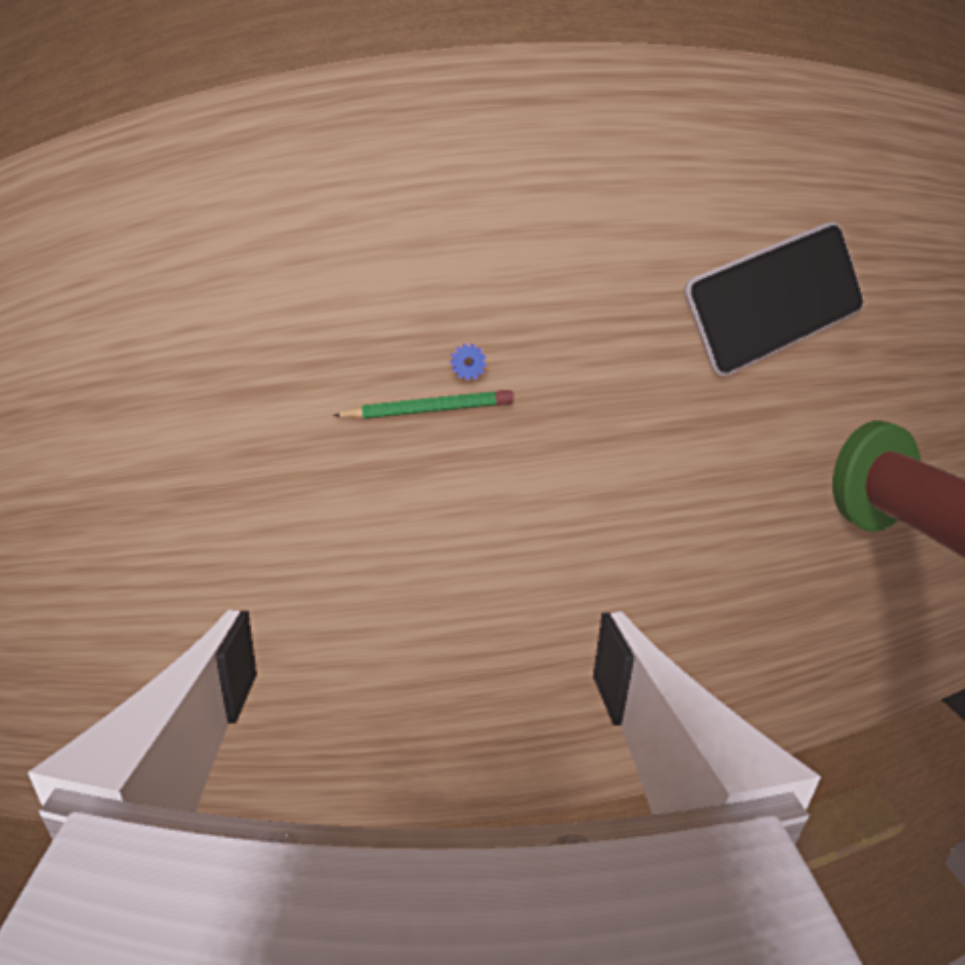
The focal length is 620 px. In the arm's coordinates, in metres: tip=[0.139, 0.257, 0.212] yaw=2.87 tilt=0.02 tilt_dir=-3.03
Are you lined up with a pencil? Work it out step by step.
Pencil: pixel (431, 405)
Going straight down, the gripper lands at: (419, 418)
Gap right in the image ≈ 0.007 m
Gap up in the image ≈ 0.010 m
Image right, in the arm's axes = (cos(yaw), sin(yaw)) = (cos(2.87), sin(2.87)) = (-0.963, 0.268)
Image up, in the arm's axes = (-sin(yaw), cos(yaw)) = (-0.268, -0.963)
Move = gap right * image right + gap up * image up = 0.007 * (-0.963, 0.268) + 0.010 * (-0.268, -0.963) = (-0.009, -0.008) m
Target = tip + move = (0.139, 0.257) + (-0.009, -0.008) = (0.130, 0.249) m
Distance to move = sqrt((-0.009)^2 + (-0.008)^2) = 0.012 m
Lined up (within 0.02 m)? 0.012 < 0.02, so yes
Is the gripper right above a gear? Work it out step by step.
Gear: pixel (473, 366)
Going straight down, the gripper lands at: (419, 418)
Gap right in the image ≈ 0.035 m
Gap up in the image ≈ 0.036 m
Image right, in the arm's axes = (cos(yaw), sin(yaw)) = (cos(2.87), sin(2.87)) = (-0.963, 0.268)
Image up, in the arm's axes = (-sin(yaw), cos(yaw)) = (-0.268, -0.963)
Move = gap right * image right + gap up * image up = 0.035 * (-0.963, 0.268) + 0.036 * (-0.268, -0.963) = (-0.043, -0.025) m
Target = tip + move = (0.139, 0.257) + (-0.043, -0.025) = (0.096, 0.232) m
Distance to move = sqrt((-0.043)^2 + (-0.025)^2) = 0.050 m
Lined up (within 0.02 m)? 0.050 >= 0.02, so no
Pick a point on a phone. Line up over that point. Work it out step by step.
Phone: pixel (773, 298)
Going straight down, the gripper lands at: (419, 418)
Gap right in the image ≈ 0.248 m
Gap up in the image ≈ 0.093 m
Image right, in the arm's axes = (cos(yaw), sin(yaw)) = (cos(2.87), sin(2.87)) = (-0.963, 0.268)
Image up, in the arm's axes = (-sin(yaw), cos(yaw)) = (-0.268, -0.963)
Move = gap right * image right + gap up * image up = 0.248 * (-0.963, 0.268) + 0.093 * (-0.268, -0.963) = (-0.264, -0.023) m
Target = tip + move = (0.139, 0.257) + (-0.264, -0.023) = (-0.125, 0.234) m
Distance to move = sqrt((-0.264)^2 + (-0.023)^2) = 0.265 m
Already lined up (within 0.02 m)? 0.265 >= 0.02, so no
